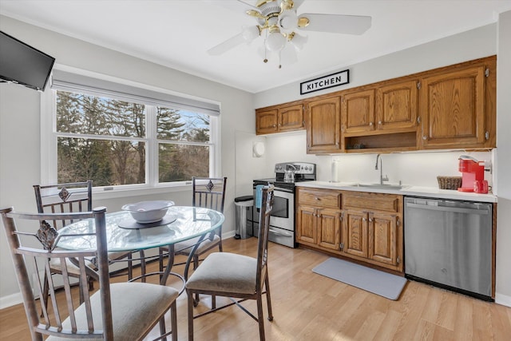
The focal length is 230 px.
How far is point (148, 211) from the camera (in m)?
1.661
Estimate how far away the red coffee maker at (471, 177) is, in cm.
228.9
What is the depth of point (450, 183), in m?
2.473
